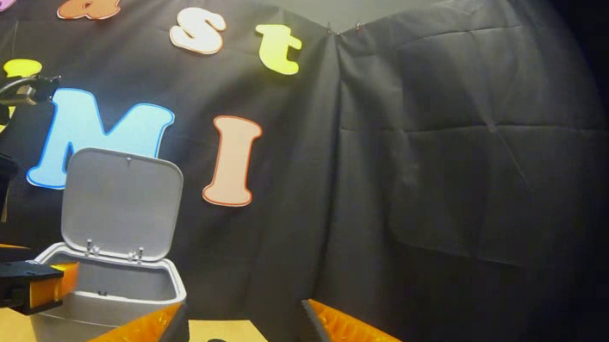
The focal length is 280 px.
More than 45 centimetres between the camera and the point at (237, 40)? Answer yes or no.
Yes
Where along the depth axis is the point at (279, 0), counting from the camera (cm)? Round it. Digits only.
96
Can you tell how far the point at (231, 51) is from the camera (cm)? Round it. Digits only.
80
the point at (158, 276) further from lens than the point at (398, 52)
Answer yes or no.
No
